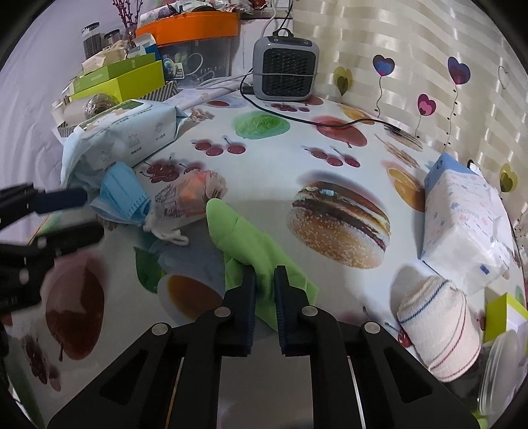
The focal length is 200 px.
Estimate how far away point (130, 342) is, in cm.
9.4
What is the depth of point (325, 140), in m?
0.247
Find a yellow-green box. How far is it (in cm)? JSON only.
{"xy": [145, 79], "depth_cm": 30.5}
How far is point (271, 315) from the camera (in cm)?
11.1
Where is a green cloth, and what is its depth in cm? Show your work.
Location: (243, 245)
Opposite edges: (226, 286), (273, 240)
Apparent size = sqrt((273 - 226)^2 + (286 - 240)^2) = 66 px
Physical size: about 4.2 cm
Distance = focal length * physical size / apparent size = 200 * 4.2 / 66 = 12.7 cm
